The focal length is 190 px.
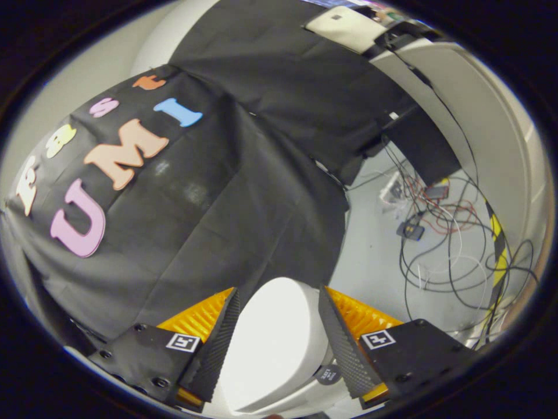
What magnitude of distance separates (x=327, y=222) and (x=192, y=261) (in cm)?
73.2

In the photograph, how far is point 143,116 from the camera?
0.686 m

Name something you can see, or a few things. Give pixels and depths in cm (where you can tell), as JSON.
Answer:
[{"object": "pale floor", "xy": [369, 261], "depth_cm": 69.4}, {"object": "toilet lid", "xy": [276, 343]}]

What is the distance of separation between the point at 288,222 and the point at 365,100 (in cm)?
89.8

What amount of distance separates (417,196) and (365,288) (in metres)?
0.467

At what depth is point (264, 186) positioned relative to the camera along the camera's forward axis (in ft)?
3.080

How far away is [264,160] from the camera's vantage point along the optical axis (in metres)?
0.985

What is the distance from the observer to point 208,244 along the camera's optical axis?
718 mm

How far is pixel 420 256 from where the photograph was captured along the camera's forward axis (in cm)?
47.2

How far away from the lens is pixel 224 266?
71.7 centimetres

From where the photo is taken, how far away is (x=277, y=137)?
42.42 inches

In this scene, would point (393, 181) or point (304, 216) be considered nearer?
point (393, 181)

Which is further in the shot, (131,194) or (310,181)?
(310,181)

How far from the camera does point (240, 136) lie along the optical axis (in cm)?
97.5

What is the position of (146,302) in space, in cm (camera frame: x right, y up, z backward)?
(-50.9, -39.9, -51.0)

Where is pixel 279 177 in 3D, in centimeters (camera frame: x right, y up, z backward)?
(0.4, 19.0, -98.2)

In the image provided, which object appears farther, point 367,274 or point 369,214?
point 369,214

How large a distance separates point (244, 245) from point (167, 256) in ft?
1.088
